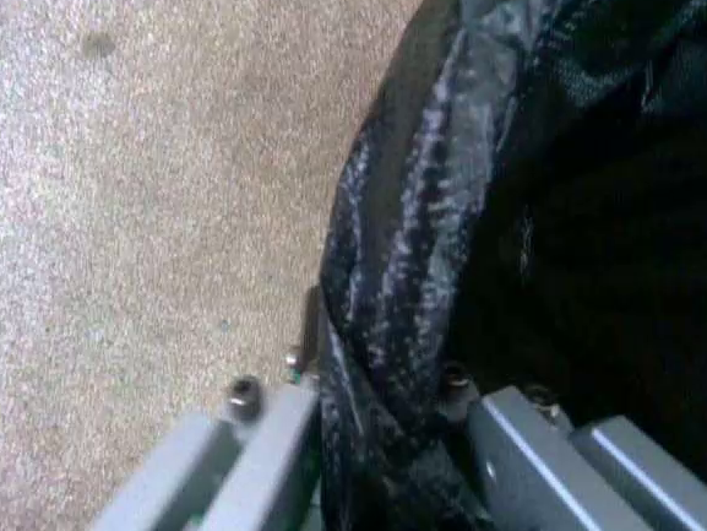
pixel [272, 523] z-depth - 6cm.
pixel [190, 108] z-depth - 27cm.
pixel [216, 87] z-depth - 27cm.
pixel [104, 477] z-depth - 28cm.
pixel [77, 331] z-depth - 26cm.
